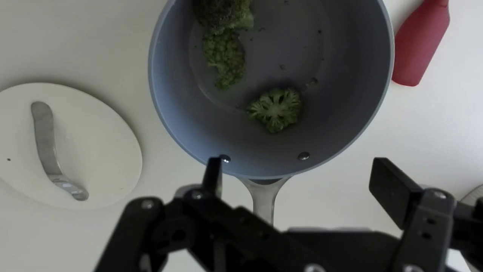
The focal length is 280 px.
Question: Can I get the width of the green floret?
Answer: roughly 60 millimetres

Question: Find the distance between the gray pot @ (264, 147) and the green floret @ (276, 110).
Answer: roughly 47 millimetres

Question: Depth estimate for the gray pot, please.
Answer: roughly 321 millimetres

